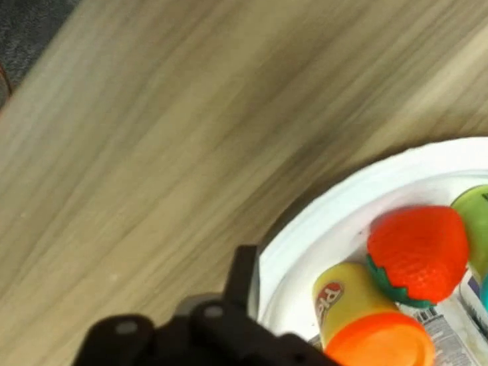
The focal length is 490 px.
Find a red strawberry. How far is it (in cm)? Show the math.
Position in the image: (420, 247)
Edges: (417, 205), (417, 307)
Size in the image = 307 - 205 = 102 px
Physical size ~ 4.8 cm
Depth = focal length * physical size / size in the image = 490 * 4.8 / 102 = 23.1 cm
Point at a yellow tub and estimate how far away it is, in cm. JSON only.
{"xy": [347, 300], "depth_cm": 22.6}
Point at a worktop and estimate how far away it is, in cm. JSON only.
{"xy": [124, 173], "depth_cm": 20.3}
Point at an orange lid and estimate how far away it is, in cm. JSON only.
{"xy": [383, 345], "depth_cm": 21.3}
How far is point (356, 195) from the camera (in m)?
0.211
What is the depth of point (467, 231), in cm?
23.2
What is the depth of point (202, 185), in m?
0.214
